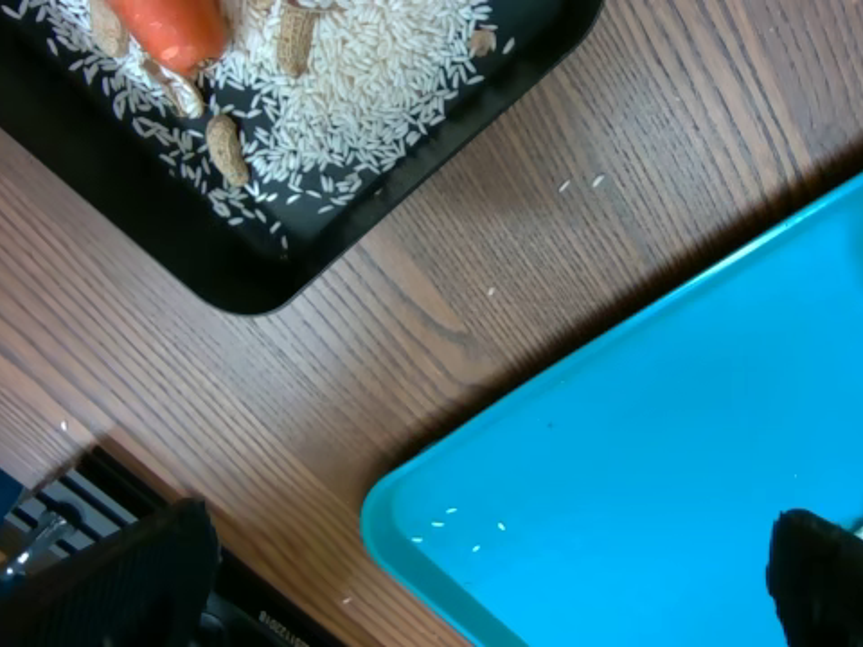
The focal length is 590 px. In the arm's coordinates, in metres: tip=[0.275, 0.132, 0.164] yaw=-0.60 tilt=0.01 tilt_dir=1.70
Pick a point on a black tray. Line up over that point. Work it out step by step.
Black tray: at (259, 270)
Spot straight below the gripper: (496, 228)
Gap right in the picture: about -0.102 m
Gap up in the picture: about -0.018 m
Picture right, in the arm's axes = (cos(yaw), sin(yaw)) = (cos(-0.60), sin(-0.60)) = (0.825, -0.565)
Picture up, in the arm's axes = (-sin(yaw), cos(yaw)) = (0.565, 0.825)
Move = gap right * picture right + gap up * picture up = -0.102 * (0.825, -0.565) + (-0.018) * (0.565, 0.825) = (-0.094, 0.043) m
Target = tip + move = (0.275, 0.132) + (-0.094, 0.043) = (0.181, 0.175) m
Length of the move = sqrt((-0.094)^2 + 0.043^2) = 0.103 m
Lined up before the move (within 0.02 m)? 0.103 >= 0.02, so no
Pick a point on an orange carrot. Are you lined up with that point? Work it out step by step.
Orange carrot: at (169, 27)
Spot straight below the gripper: (496, 228)
Gap right in the picture: about -0.106 m
Gap up in the picture: about 0.075 m
Picture right, in the arm's axes = (cos(yaw), sin(yaw)) = (cos(-0.60), sin(-0.60)) = (0.825, -0.565)
Picture up, in the arm's axes = (-sin(yaw), cos(yaw)) = (0.565, 0.825)
Move = gap right * picture right + gap up * picture up = -0.106 * (0.825, -0.565) + 0.075 * (0.565, 0.825) = (-0.045, 0.122) m
Target = tip + move = (0.275, 0.132) + (-0.045, 0.122) = (0.230, 0.254) m
Length of the move = sqrt((-0.045)^2 + 0.122^2) = 0.130 m
Lined up (within 0.02 m)? 0.130 >= 0.02, so no
